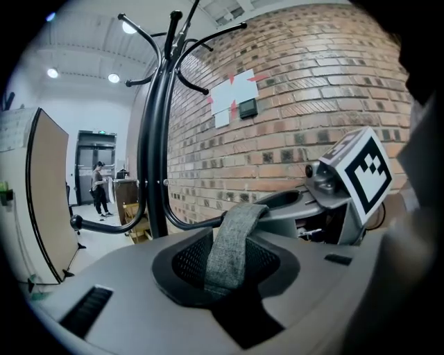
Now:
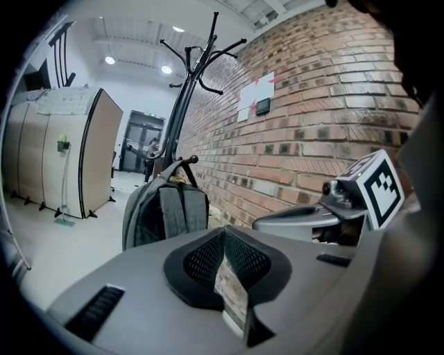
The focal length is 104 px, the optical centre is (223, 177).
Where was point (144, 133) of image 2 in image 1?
[96, 154]
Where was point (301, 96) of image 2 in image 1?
[292, 97]
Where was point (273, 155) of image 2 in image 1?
[275, 164]
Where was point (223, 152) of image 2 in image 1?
[204, 165]
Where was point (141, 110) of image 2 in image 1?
[89, 129]
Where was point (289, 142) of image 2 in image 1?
[290, 148]
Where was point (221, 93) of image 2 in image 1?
[207, 92]
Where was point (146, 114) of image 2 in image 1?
[95, 132]
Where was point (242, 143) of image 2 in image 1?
[229, 153]
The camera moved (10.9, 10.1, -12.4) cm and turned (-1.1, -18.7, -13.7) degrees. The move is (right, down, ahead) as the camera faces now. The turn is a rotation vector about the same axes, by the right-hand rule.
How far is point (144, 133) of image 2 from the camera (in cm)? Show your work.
Match in image 1: (96, 154)
Lens distortion: too large to triangulate
Depth ≈ 378.2 cm
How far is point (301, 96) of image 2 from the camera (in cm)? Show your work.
Match in image 1: (292, 97)
Lens distortion: too large to triangulate
Depth ≈ 32.1 cm
